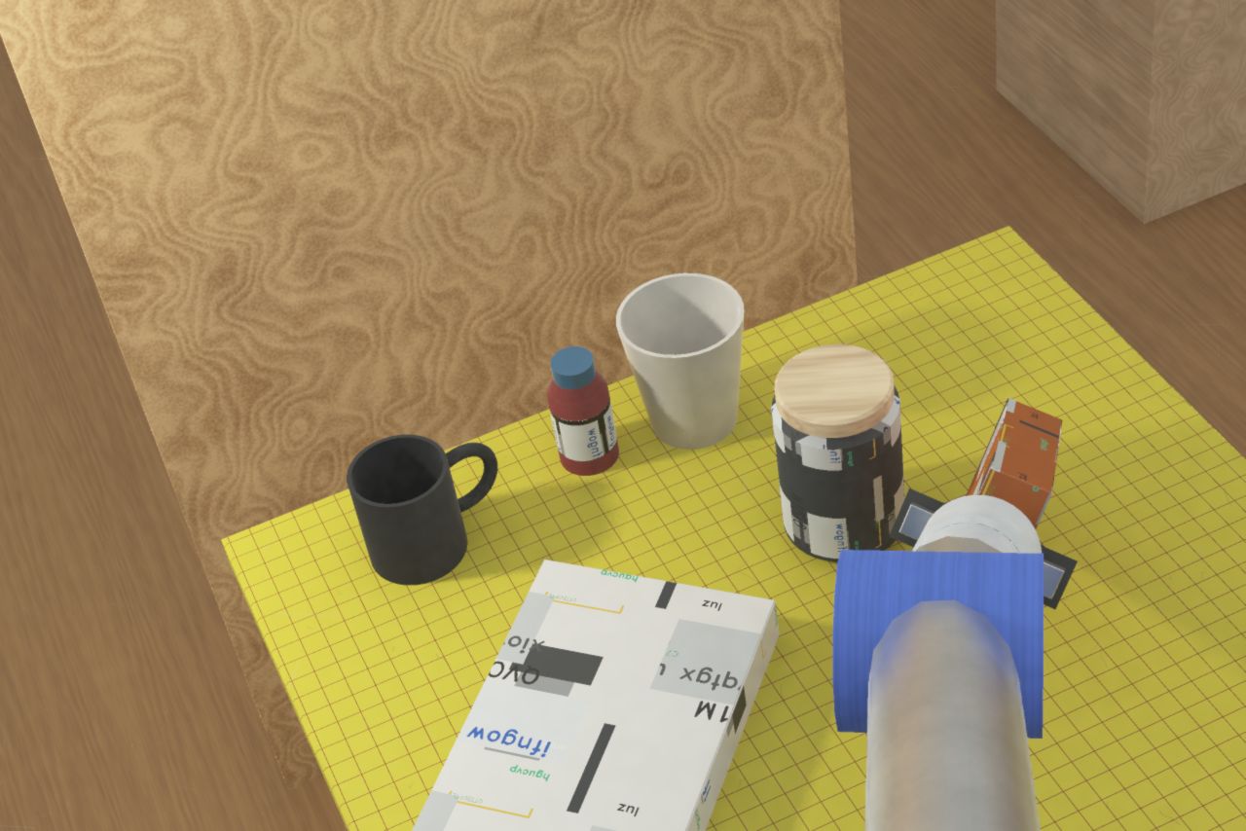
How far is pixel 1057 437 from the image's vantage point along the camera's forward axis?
1.358 meters

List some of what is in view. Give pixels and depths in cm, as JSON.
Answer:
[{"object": "jar", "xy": [838, 451], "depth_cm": 136.0}, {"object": "bottle", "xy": [581, 414], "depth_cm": 148.8}]

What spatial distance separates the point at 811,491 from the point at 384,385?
605 mm

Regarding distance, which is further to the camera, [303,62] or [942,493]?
[303,62]

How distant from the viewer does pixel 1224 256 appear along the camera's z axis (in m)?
2.568

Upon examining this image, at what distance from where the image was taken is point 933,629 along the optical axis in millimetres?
1021

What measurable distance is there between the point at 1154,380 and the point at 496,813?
57.6cm

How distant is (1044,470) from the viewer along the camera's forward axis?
128.1 cm

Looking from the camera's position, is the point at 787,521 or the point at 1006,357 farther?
the point at 1006,357

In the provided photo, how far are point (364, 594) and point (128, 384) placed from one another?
1.262m

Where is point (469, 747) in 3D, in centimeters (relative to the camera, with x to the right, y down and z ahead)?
(-9.4, 20.4, 132.2)

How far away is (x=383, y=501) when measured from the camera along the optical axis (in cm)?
149.8

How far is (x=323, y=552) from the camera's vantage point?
1.507 meters

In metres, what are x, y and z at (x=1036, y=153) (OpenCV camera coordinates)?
(0.528, -0.336, 2.757)

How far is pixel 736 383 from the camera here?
1.513 meters

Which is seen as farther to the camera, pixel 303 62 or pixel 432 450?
pixel 303 62

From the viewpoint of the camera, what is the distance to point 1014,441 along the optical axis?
1317mm

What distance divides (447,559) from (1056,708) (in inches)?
16.53
